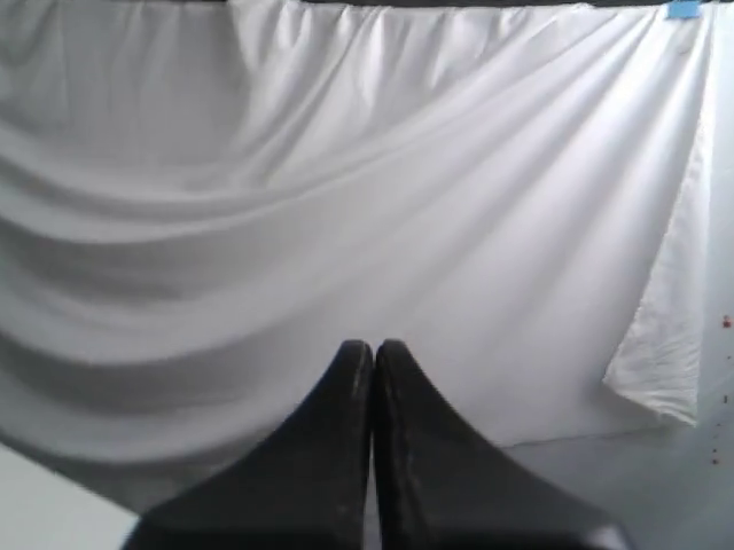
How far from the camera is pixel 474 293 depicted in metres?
1.22

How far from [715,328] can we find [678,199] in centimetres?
24.7

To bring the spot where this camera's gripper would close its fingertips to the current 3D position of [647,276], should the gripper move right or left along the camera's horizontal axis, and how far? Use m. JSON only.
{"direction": "right", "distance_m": 0.541}

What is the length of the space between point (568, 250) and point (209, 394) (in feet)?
2.91

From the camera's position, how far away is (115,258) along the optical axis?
4.318 ft

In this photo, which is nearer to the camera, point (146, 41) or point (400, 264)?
point (400, 264)

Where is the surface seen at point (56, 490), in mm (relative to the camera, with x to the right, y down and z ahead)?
(-484, 375, 892)

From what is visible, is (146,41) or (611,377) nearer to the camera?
(611,377)

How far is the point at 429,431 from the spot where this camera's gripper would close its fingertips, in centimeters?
4.2

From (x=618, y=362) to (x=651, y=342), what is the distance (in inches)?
2.82

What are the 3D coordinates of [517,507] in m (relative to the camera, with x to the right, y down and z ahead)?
(0.015, 0.026, 0.058)

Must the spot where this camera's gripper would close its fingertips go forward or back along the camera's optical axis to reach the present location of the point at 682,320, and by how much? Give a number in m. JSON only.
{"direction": "forward", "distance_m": 0.939}

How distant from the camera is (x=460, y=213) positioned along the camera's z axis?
1231mm

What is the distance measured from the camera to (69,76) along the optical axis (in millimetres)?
1384

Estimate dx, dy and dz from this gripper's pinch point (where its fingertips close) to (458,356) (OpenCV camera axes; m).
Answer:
(0.196, 0.194, 1.098)

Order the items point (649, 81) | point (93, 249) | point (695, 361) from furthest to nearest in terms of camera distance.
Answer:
point (93, 249)
point (649, 81)
point (695, 361)

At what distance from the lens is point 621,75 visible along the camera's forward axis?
115.1cm

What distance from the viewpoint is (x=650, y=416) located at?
3.598 feet

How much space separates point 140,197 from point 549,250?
92.3 centimetres

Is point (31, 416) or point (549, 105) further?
point (31, 416)

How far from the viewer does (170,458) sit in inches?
54.19

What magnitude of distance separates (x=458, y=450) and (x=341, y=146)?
48.86 inches

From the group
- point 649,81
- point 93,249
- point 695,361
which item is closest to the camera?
point 695,361

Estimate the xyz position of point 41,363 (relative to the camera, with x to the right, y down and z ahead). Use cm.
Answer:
(-76.4, 26.5, 134.3)

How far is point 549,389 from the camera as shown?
1.16 m

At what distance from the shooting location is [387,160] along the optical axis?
126.0 cm

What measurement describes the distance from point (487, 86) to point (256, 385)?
86.1 centimetres
